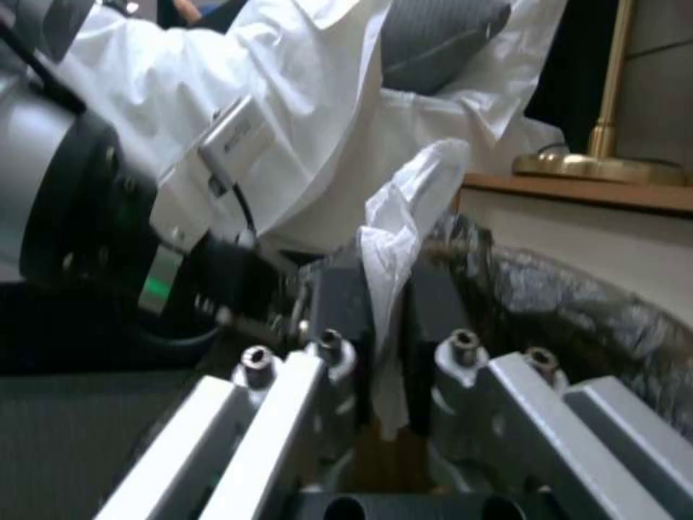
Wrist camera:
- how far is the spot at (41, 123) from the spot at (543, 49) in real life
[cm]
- Just about 69.1 cm.
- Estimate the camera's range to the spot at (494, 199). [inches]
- I'd estimate 17.6 in.
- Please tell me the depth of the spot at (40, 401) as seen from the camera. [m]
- Its depth is about 0.424 m.
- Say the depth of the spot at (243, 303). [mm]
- It's roughly 200 mm from the lens.
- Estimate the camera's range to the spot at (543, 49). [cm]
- Approximately 59.9 cm.
